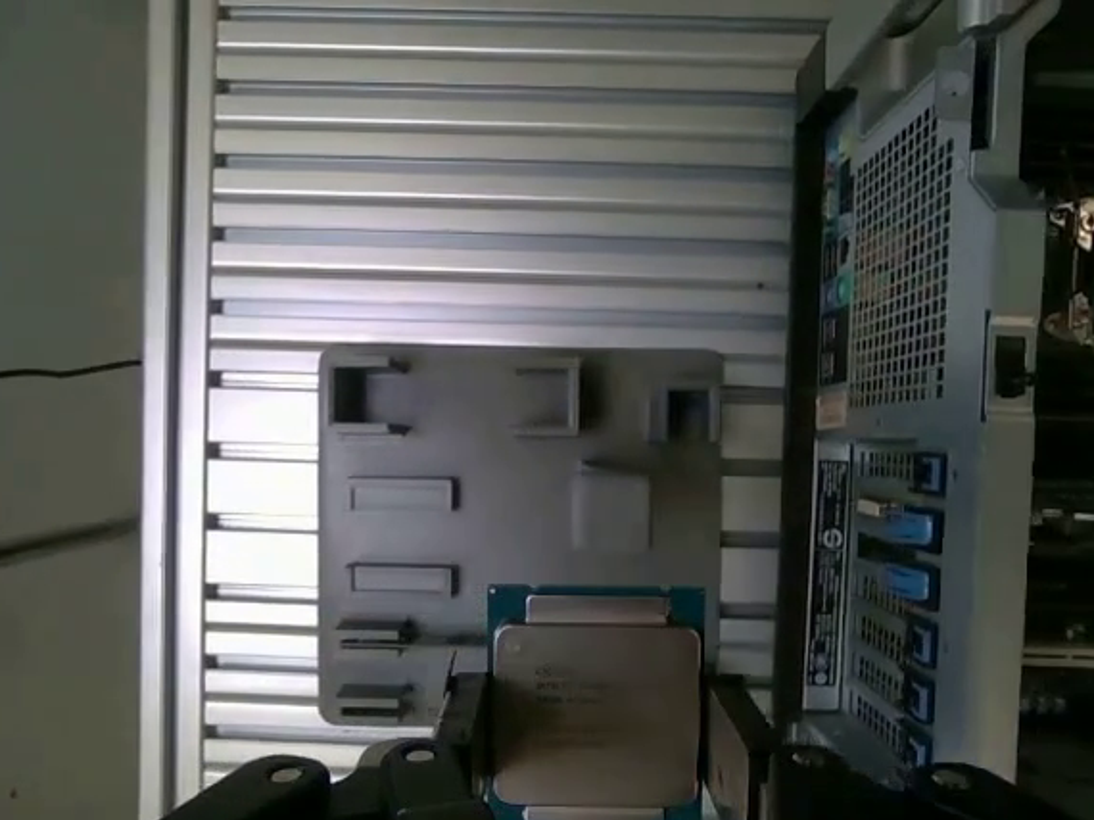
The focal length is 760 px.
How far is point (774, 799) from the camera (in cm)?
10.5
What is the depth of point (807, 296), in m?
0.39
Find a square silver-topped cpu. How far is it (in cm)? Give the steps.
Location: (597, 701)
Opposite edges: (596, 625), (596, 807)
Size in pixels = 807 - 625 = 182 px
True size ~ 3.8 cm
Distance = focal length * true size / size in pixels = 760 * 3.8 / 182 = 15.9 cm
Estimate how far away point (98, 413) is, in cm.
127.1
